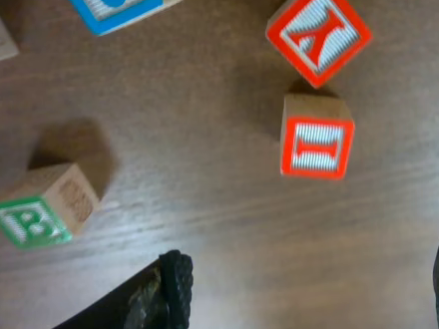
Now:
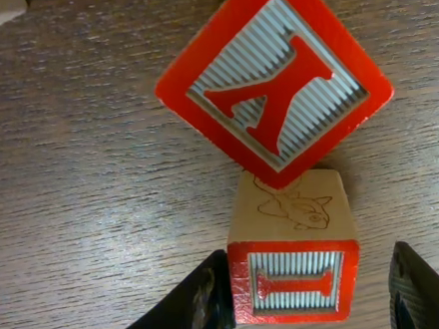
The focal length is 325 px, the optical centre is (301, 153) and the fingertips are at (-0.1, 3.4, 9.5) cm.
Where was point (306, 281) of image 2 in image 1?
[323, 148]
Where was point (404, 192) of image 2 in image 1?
[385, 113]
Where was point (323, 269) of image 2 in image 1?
[333, 141]
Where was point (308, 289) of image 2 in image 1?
[323, 154]
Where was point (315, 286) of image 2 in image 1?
[327, 152]
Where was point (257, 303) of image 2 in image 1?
[294, 161]
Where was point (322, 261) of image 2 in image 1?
[333, 135]
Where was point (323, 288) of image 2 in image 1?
[331, 154]
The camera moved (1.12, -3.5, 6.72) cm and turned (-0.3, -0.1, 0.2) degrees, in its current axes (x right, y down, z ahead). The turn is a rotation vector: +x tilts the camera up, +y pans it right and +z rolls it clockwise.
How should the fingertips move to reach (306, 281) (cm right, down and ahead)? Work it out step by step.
Same point in image 1: (323, 148)
Lens distortion: small
Corrected for the turn = (323, 148) rotated by (0.3, 0.1, -0.2) degrees = (324, 146)
Parallax in y = 146 − 281 = -135 px
Pixels from centre = 146 − 153 = -7 px
Depth = (focal length × move down − pixels from centre × move ahead) / parallax = (325 × (-3.5) − (-7) × 6.72) / (-135) = (-1137.5 − (-47.04)) / (-135) = -1090.46 / (-135) = 8.1 cm
Right of the camera = (x − centre x) × depth / focal length = (306 − 301) × 8.1 / 325 = 0.1 cm
Down from the camera = (y − centre y) × depth / focal length = (281 − 153) × 8.1 / 325 = 3.2 cm
From the fingertips = (right, down, depth) − fingertips = (0.1, 3.2, 8.1) − (-0.1, 3.4, 9.5) = (0.2, -0.2, -1.4) cm
Would closing now pinch that exact spot? yes
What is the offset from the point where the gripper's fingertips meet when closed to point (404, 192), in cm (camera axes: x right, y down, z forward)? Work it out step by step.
Same point in image 1: (385, 113)
Lens distortion: small
Corrected for the turn = (385, 113) rotated by (0.3, 0.1, -0.2) degrees = (386, 111)
Parallax in y = 111 − 192 = -81 px
Pixels from centre = 111 − 153 = -42 px
Depth = (focal length × move down − pixels from centre × move ahead) / parallax = (325 × (-3.5) − (-42) × 6.72) / (-81) = (-1137.5 − (-282.24)) / (-81) = -855.26 / (-81) = 10.6 cm
Right of the camera = (x − centre x) × depth / focal length = (404 − 301) × 10.6 / 325 = 3.4 cm
Down from the camera = (y − centre y) × depth / focal length = (192 − 153) × 10.6 / 325 = 1.3 cm
From the fingertips = (right, down, depth) − fingertips = (3.4, 1.3, 10.6) − (-0.1, 3.4, 9.5) = (3.5, -2.1, 1.1) cm
Would closing now pinch that exact spot? no
